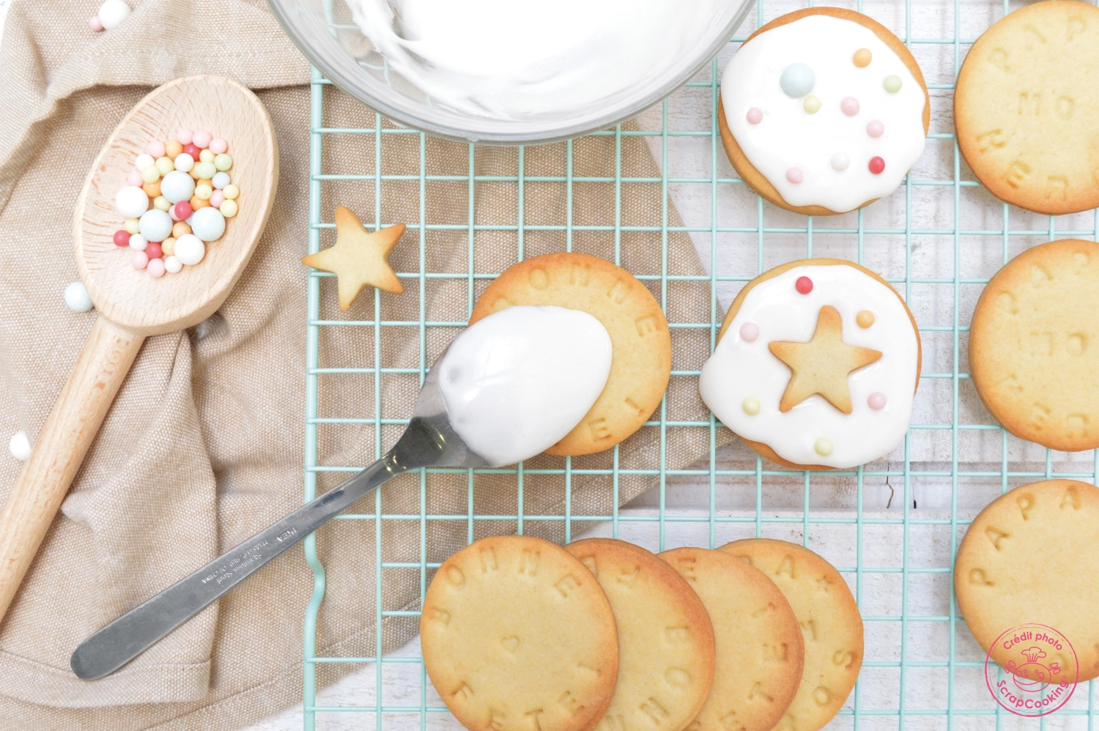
**Guess how far the star-shaped cookie at (821,364) is from the lens. Answer in cm. No need to be exact.**
About 28 cm.

**Guess how far the iced cookie with star at (815,366) is from the lens. Answer in cm. No need to be exact.**
About 28 cm.

**Guess how far the cookie with embossed letter at (621,325) is from the lens. Answer in cm. No need to be exact.**
About 28 cm.

